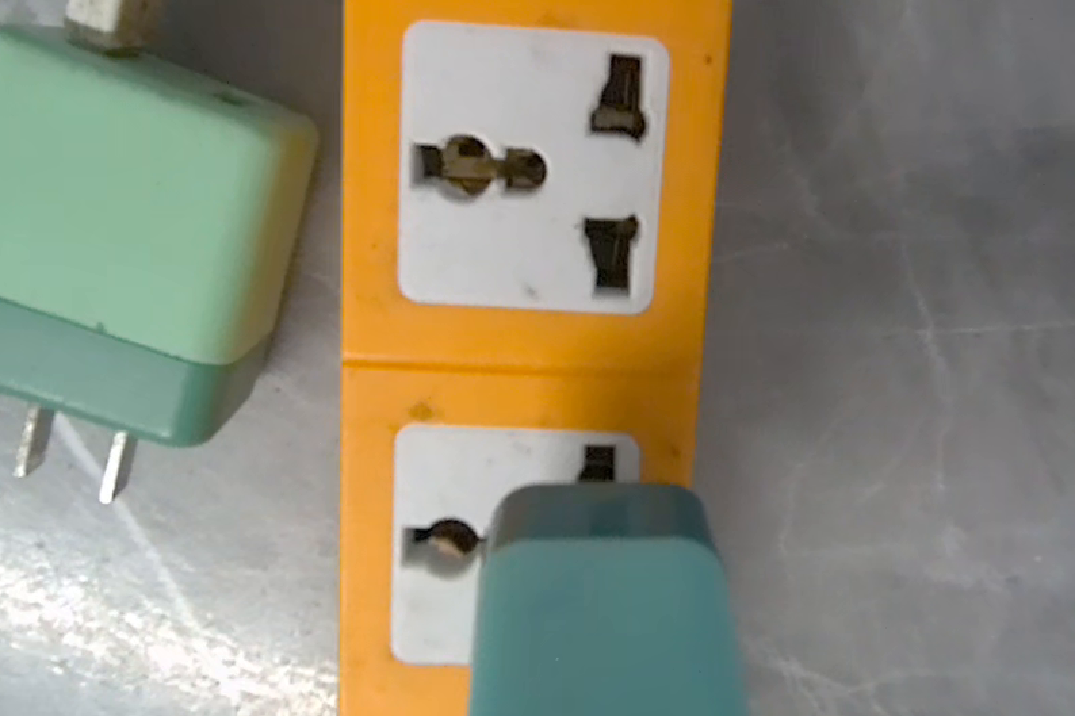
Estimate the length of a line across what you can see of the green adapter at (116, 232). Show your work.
Physical size ~ 4.8 cm
Edges: (73, 416), (158, 60)
Size in pixels = sqrt((158 - 73)**2 + (416 - 60)**2) = 366 px
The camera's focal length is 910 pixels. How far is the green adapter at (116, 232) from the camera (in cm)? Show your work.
Distance from the camera = focal length * physical size / size in pixels = 910 * 4.8 / 366 = 11.9 cm
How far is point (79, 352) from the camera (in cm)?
12.7
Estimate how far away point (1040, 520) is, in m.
0.168
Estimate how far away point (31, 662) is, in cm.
16.1
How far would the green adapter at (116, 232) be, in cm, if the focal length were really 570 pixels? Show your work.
Distance from the camera = focal length * physical size / size in pixels = 570 * 4.8 / 366 = 7.5 cm
